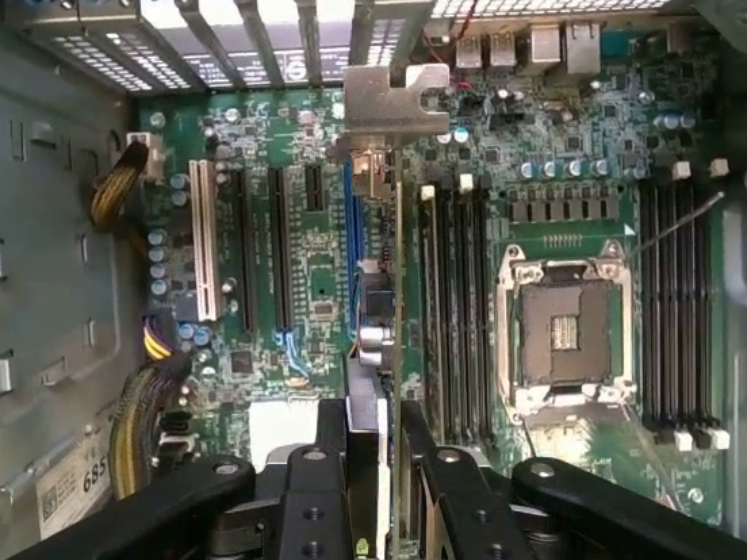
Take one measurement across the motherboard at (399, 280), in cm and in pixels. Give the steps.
Actual size ≈ 31.7 cm
Opposite edges: (147, 284), (718, 276)
Apparent size = √((718 − 147)² + (284 − 276)²) = 571 px
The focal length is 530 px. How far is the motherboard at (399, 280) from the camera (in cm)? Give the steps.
Distance from the camera = focal length × actual size ÷ apparent size = 530 × 31.7 ÷ 571 = 29.4 cm
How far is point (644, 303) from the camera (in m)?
0.294
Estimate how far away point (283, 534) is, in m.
0.078
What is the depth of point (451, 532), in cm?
7.9
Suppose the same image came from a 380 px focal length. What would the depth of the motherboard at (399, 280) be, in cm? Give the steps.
Distance from the camera = focal length × actual size ÷ apparent size = 380 × 31.7 ÷ 571 = 21.1 cm
